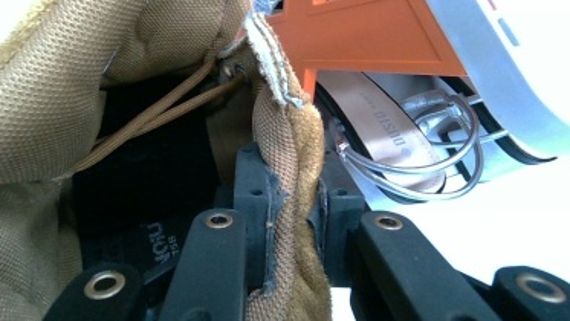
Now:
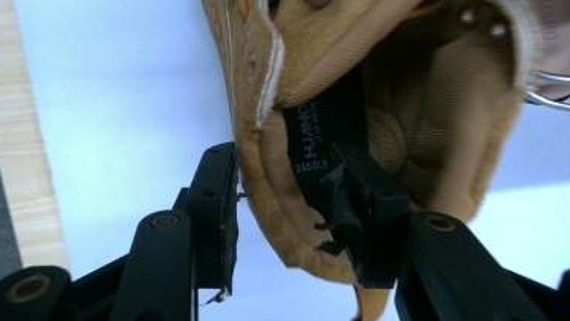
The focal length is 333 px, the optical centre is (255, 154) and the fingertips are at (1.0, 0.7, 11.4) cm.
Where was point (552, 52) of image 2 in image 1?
[407, 155]
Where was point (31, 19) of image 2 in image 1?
out of view
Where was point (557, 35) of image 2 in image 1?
[404, 141]
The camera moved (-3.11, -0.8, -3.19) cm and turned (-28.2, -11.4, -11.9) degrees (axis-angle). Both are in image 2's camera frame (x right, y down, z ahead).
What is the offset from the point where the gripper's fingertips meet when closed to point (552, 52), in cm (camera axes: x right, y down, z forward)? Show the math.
In image 1: (407, 155)
Lens distortion: small
Corrected for the turn = (407, 155) rotated by (28.2, 11.4, 11.9) degrees = (536, 16)
Disparity in y = 16 - 52 = -36 px
Pixels from centre = 16 - 154 = -138 px
Depth = (focal length * move down - pixels from centre * move ahead) / disparity = (333 * (-0.8) - (-138) * (-3.19)) / (-36) = (-266.4 - 440.22) / (-36) = -706.62 / (-36) = 19.6 cm
Right of the camera ~ 17.7 cm
Down from the camera ~ -6.1 cm
From the fingertips = (right, down, depth) - fingertips = (17.7, -6.1, 19.6) - (1.0, 0.7, 11.4) = (16.7, -6.8, 8.2) cm
Would closing now pinch that exact spot? no
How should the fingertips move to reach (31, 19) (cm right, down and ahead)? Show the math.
In image 1: out of view, so can't triangulate
Depth ~ 22.7 cm
Right of the camera ~ -15.5 cm
Down from the camera ~ -9.4 cm
From the fingertips = (right, down, depth) - fingertips = (-15.5, -9.4, 22.7) - (1.0, 0.7, 11.4) = (-16.5, -10.1, 11.3) cm
Would closing now pinch that exact spot? no
